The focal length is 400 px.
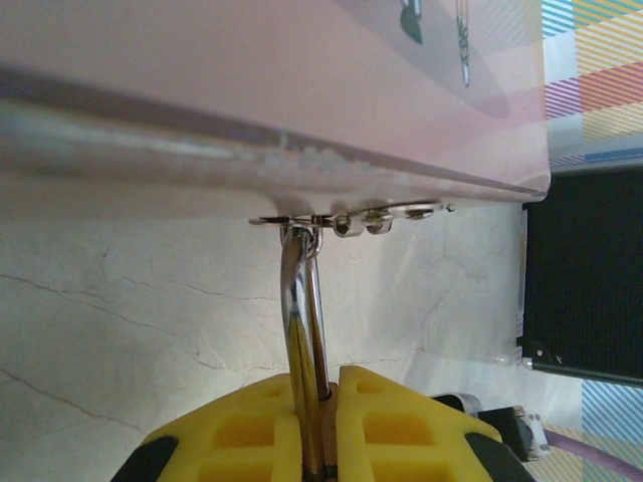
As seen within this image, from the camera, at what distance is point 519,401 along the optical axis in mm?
587

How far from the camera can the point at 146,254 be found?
0.364 ft

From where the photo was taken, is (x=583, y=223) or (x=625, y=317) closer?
(x=625, y=317)

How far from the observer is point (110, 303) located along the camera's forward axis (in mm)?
103

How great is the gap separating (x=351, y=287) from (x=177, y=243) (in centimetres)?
10.3

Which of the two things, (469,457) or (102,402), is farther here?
(102,402)

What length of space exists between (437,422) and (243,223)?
3.80 inches

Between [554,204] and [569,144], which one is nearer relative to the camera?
[554,204]

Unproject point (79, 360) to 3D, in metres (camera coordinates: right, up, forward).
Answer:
(-0.058, -0.029, 0.097)

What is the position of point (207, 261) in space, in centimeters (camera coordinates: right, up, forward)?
(-3.5, -0.6, 12.8)

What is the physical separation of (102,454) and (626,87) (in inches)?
29.95

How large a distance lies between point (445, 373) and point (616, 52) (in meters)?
0.52

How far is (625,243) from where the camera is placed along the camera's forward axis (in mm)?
520

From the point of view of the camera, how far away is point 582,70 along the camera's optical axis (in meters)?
0.56

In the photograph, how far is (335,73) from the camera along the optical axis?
44 millimetres

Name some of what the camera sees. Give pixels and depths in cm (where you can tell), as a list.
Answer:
- metal hasp (347, 217)
- padlock (303, 311): 6.3 cm

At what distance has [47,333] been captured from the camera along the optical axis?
91mm

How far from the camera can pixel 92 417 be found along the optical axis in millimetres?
99
